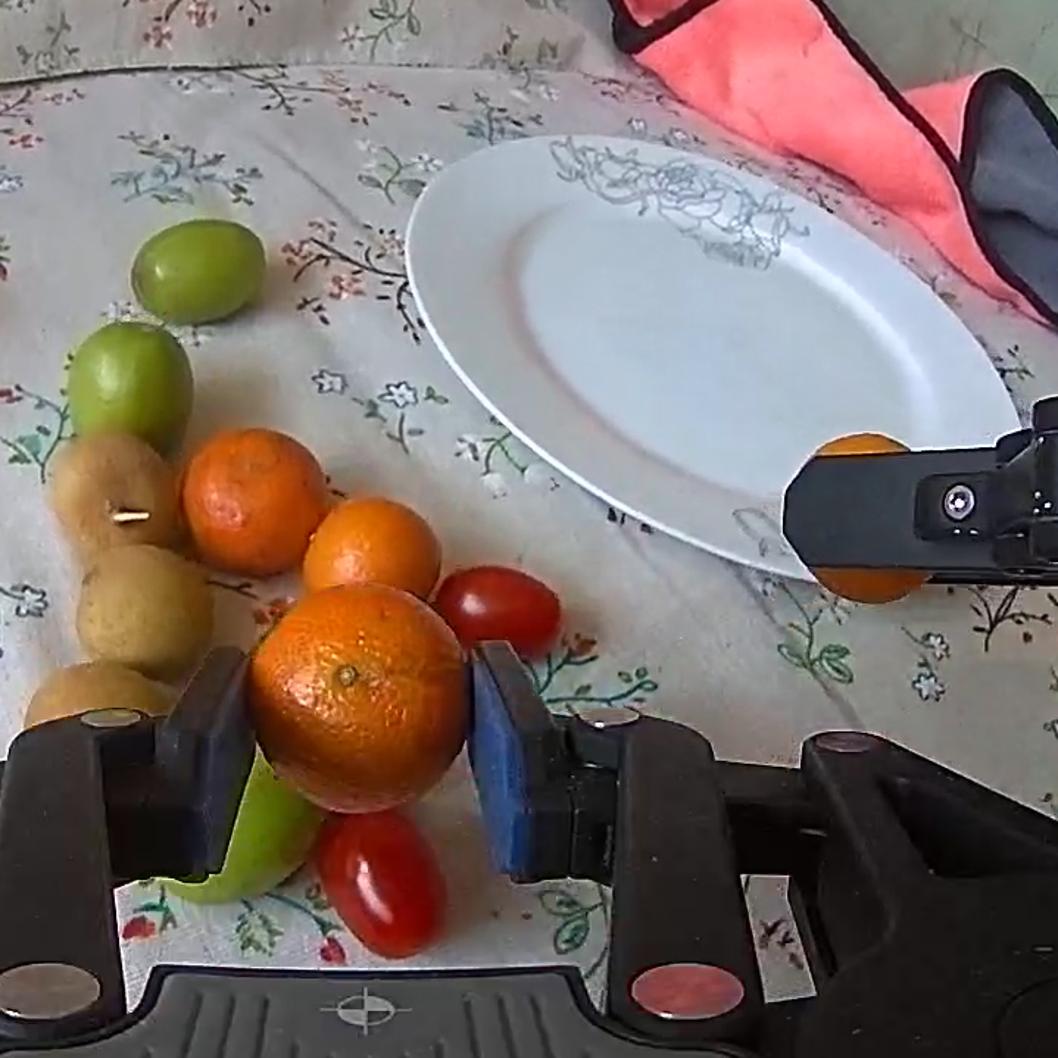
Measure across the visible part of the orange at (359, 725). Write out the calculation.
True size ≈ 3.0 cm
Edges: (359, 584), (359, 811)
Size in the image = 811 - 584 = 227 px
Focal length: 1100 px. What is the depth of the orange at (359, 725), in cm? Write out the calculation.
Distance from the camera = focal length · true size / size in the image = 1100 · 3.0 / 227 = 14.5 cm
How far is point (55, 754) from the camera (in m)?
0.09
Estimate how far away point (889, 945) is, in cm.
6.2
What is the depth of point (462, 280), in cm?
31.8
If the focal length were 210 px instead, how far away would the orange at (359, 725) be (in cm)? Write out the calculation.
Distance from the camera = focal length · true size / size in the image = 210 · 3.0 / 227 = 2.8 cm
